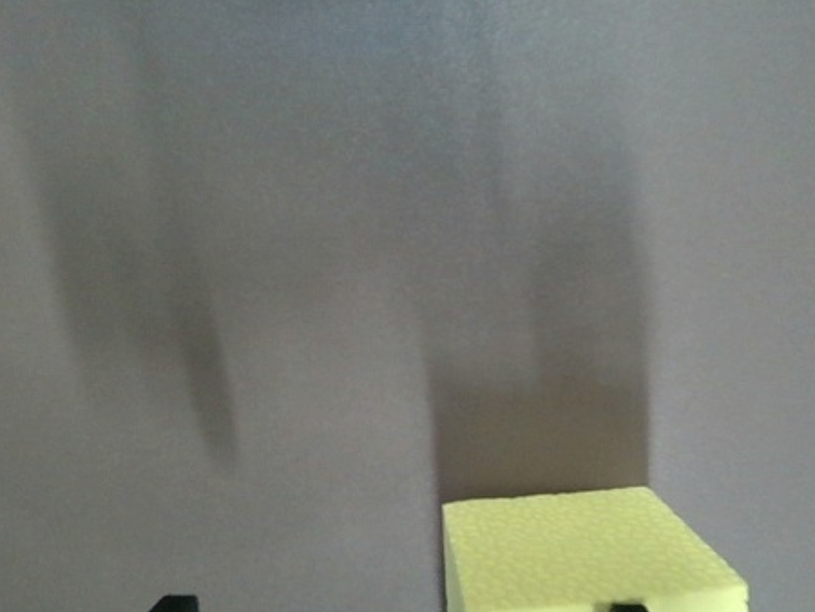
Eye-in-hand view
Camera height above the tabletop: 190 millimeters
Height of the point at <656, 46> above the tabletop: 0 millimeters
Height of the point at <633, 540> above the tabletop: 31 millimeters
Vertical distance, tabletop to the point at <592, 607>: 58 millimeters
